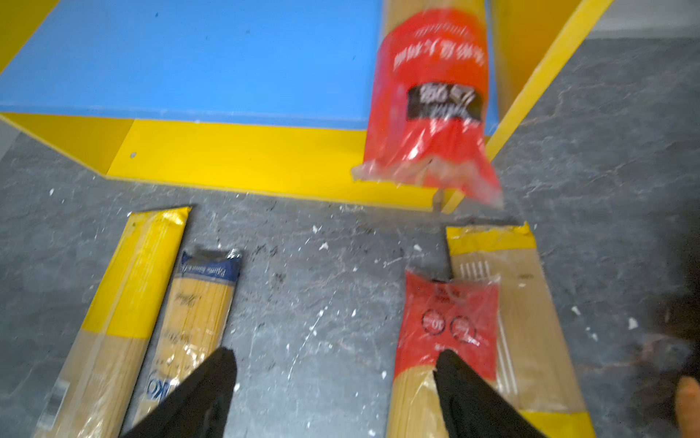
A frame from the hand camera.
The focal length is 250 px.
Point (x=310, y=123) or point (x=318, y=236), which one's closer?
Point (x=310, y=123)
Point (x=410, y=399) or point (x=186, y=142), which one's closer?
Point (x=410, y=399)
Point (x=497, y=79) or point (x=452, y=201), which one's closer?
Point (x=497, y=79)
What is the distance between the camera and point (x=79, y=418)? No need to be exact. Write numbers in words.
Ten inches
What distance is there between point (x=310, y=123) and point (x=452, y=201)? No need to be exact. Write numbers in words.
Seven inches
